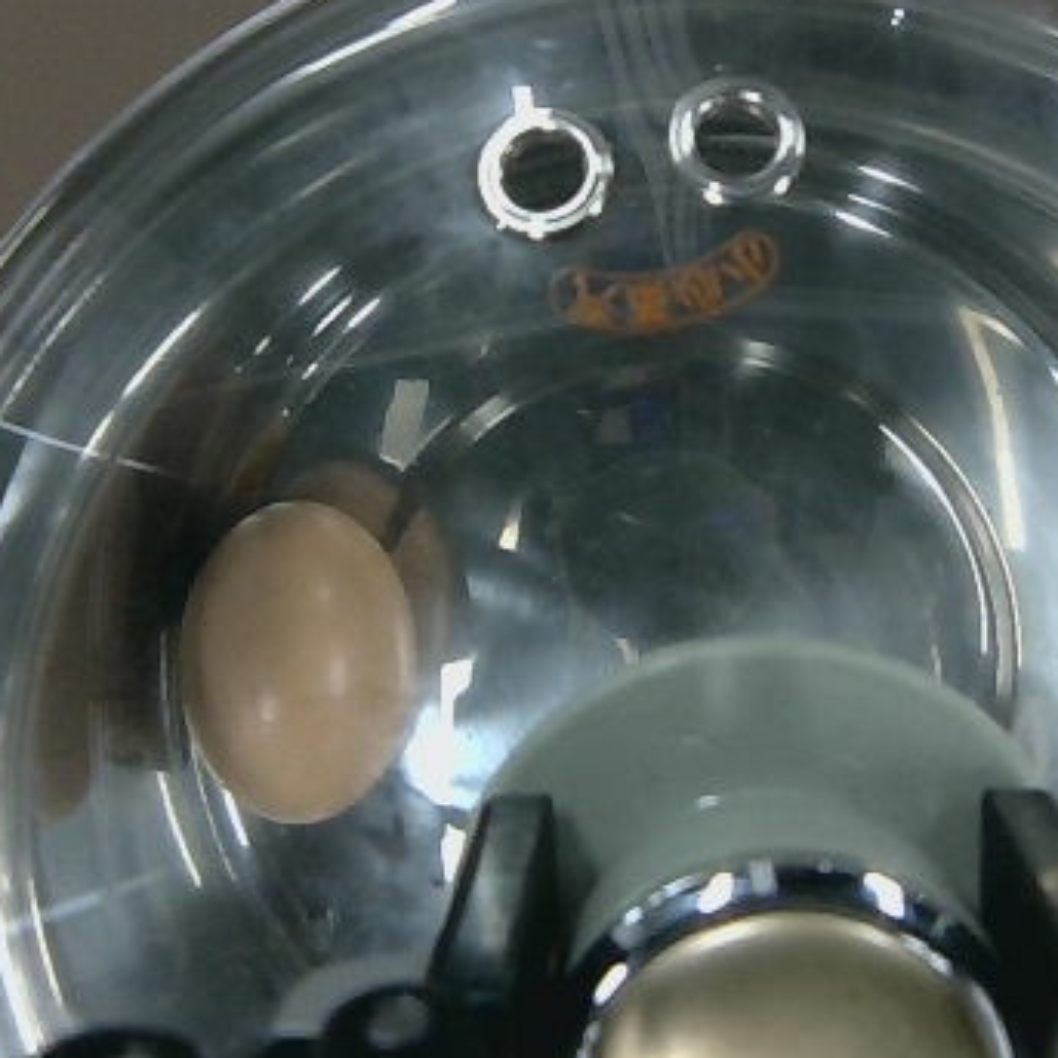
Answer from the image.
how wide would u say the tan egg at <297, 649> is
Report lengths in cm. Round it. 4 cm.
